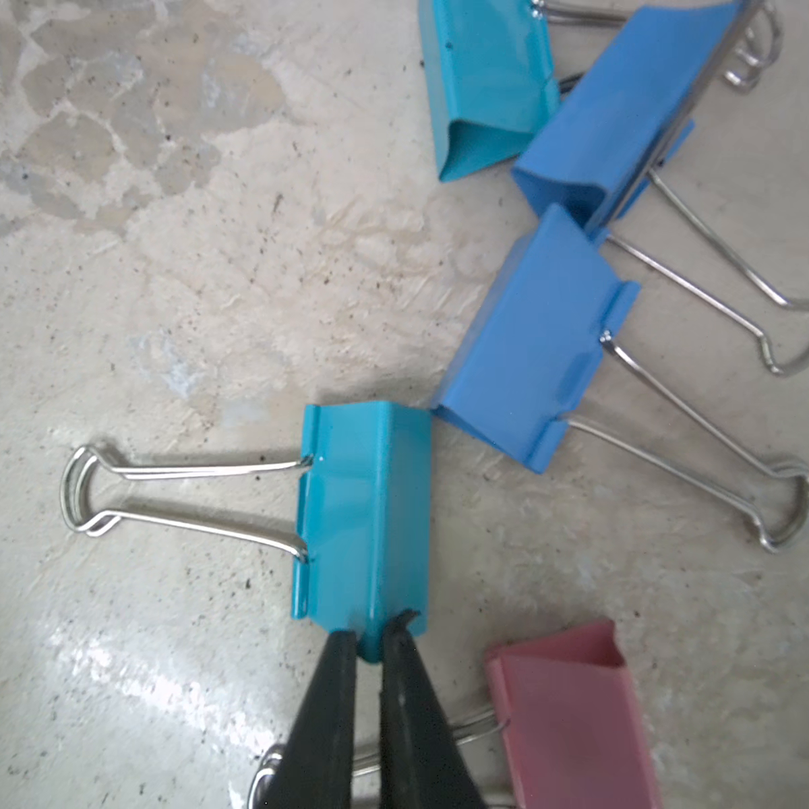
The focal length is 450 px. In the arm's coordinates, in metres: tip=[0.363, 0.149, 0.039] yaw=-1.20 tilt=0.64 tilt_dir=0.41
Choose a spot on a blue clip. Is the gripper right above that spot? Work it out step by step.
Blue clip: pixel (360, 543)
Going straight down, the gripper lands at: (372, 658)
Error right in the image ≈ -0.003 m
Error up in the image ≈ 0.022 m
Image right, in the arm's axes = (cos(yaw), sin(yaw)) = (cos(-1.20), sin(-1.20)) = (0.362, -0.932)
Image up, in the arm's axes = (-sin(yaw), cos(yaw)) = (0.932, 0.362)
Move = error right * image right + error up * image up = -0.003 * (0.362, -0.932) + 0.022 * (0.932, 0.362) = (0.019, 0.011) m
Goal = tip + move = (0.363, 0.149) + (0.019, 0.011) = (0.382, 0.160) m
Length of the move = sqrt(0.019^2 + 0.011^2) = 0.022 m
Lined up (within 0.02 m)? 0.022 >= 0.02, so no
